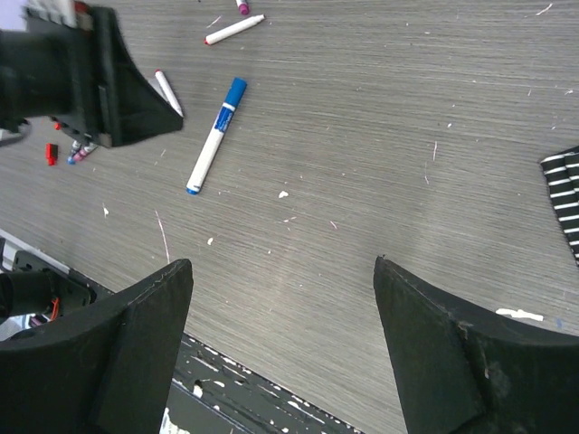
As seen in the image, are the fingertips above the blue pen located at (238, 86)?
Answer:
no
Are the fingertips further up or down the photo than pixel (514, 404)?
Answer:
up
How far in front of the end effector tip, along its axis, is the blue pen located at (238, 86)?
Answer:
about 11.4 inches
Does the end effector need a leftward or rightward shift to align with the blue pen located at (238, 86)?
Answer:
left
